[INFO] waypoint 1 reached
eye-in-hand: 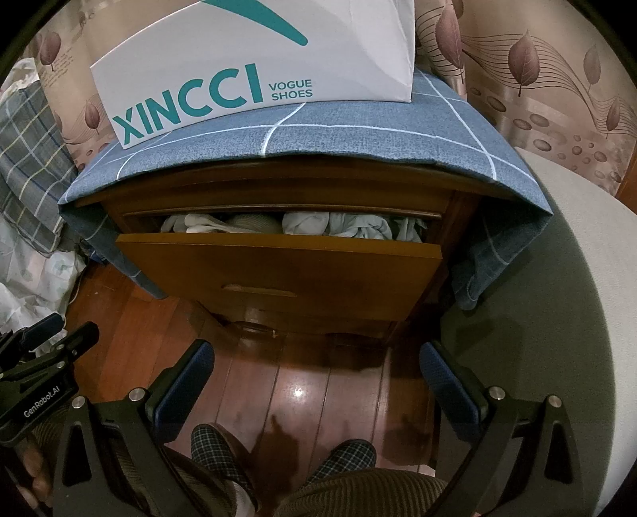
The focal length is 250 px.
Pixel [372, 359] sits 53.6cm from the camera.
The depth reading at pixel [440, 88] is 20.1cm.
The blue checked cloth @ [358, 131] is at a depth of 11.8cm.
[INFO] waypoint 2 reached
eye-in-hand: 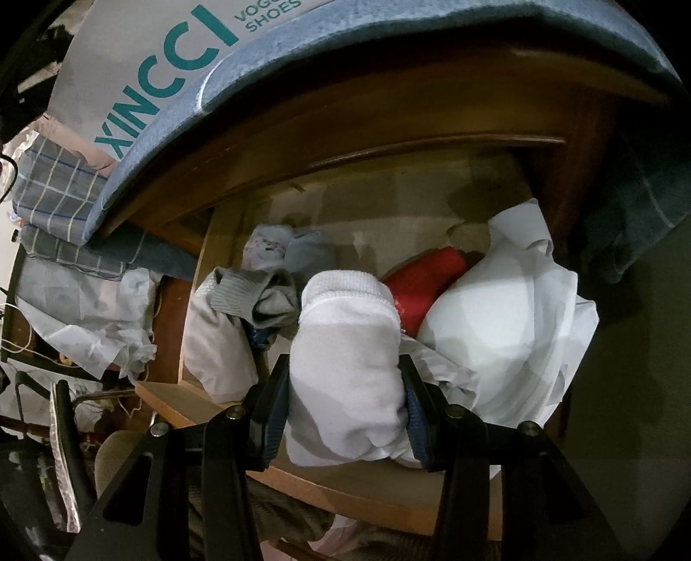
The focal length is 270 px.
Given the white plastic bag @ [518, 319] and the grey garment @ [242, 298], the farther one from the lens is the grey garment.
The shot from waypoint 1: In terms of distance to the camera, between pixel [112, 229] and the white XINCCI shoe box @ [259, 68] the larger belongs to pixel [112, 229].
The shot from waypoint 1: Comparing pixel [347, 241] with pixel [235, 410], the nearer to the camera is pixel [347, 241].
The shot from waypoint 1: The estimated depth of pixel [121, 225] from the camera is 27.3cm.
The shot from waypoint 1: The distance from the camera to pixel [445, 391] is 7.9cm.
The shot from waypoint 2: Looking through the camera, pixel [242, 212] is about 35.2cm away.
